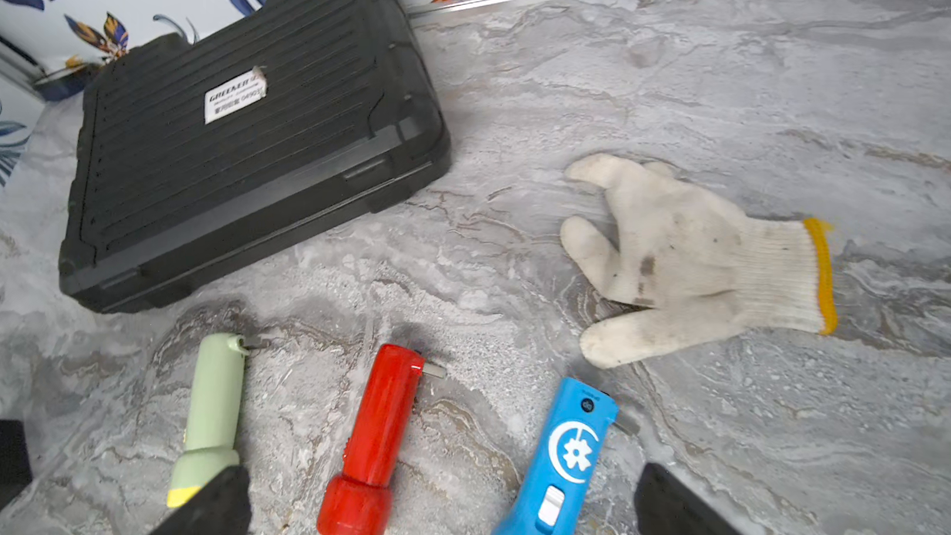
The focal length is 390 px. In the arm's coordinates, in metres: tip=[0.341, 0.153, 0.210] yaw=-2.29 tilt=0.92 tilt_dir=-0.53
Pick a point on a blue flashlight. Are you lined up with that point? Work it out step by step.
Blue flashlight: at (556, 481)
Where the gripper would land if it went straight down: (514, 469)
Gap right in the picture ≈ 0.027 m
Gap up in the picture ≈ -0.005 m
Picture right, in the arm's axes = (cos(yaw), sin(yaw)) = (cos(-2.29), sin(-2.29)) = (-0.659, -0.752)
Picture up, in the arm's axes = (-sin(yaw), cos(yaw)) = (0.752, -0.659)
Move = gap right × picture right + gap up × picture up = 0.027 × (-0.659, -0.752) + (-0.005) × (0.752, -0.659) = (-0.022, -0.017) m
New position = tip + move = (0.341, 0.153) + (-0.022, -0.017) = (0.319, 0.136) m
Length of the move = √((-0.022)² + (-0.017)²) = 0.028 m
Lined up (within 0.02 m)? 0.028 ≥ 0.02, so no
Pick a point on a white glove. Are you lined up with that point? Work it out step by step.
White glove: at (686, 261)
Where the gripper would land if it went straight down: (514, 469)
Gap right in the picture ≈ 0.127 m
Gap up in the picture ≈ 0.123 m
Picture right, in the arm's axes = (cos(yaw), sin(yaw)) = (cos(-2.29), sin(-2.29)) = (-0.659, -0.752)
Picture up, in the arm's axes = (-sin(yaw), cos(yaw)) = (0.752, -0.659)
Move = gap right × picture right + gap up × picture up = 0.127 × (-0.659, -0.752) + 0.123 × (0.752, -0.659) = (0.009, -0.177) m
New position = tip + move = (0.341, 0.153) + (0.009, -0.177) = (0.350, -0.024) m
Length of the move = √(0.009² + (-0.177)²) = 0.177 m
Lined up (within 0.02 m)? 0.177 ≥ 0.02, so no
